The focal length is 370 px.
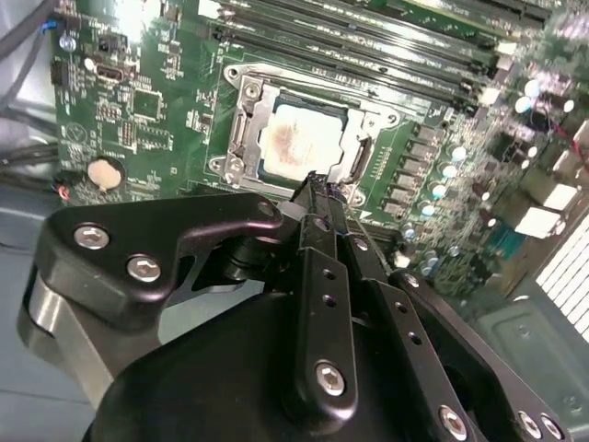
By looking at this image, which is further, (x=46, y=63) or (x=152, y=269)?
(x=46, y=63)

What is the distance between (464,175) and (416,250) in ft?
0.20

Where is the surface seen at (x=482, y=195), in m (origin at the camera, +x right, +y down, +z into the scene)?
(0.119, -0.015, 0.227)

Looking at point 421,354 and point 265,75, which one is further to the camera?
point 265,75

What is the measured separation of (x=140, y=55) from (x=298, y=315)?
18.1 centimetres

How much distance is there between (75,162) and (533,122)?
10.89 inches

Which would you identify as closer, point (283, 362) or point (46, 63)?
point (283, 362)

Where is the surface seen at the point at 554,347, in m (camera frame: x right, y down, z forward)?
(0.143, 0.070, 0.197)

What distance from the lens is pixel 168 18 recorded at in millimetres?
186

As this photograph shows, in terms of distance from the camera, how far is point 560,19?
0.19m

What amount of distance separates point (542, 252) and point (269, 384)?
0.23 m

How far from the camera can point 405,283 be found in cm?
11.4

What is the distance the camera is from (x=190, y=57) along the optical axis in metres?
0.20

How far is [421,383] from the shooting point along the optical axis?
0.228 ft

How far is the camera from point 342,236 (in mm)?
127

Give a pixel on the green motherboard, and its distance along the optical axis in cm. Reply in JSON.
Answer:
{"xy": [137, 110], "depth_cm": 21.0}

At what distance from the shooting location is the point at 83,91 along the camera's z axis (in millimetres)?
205

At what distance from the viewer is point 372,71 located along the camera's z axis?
0.20 meters
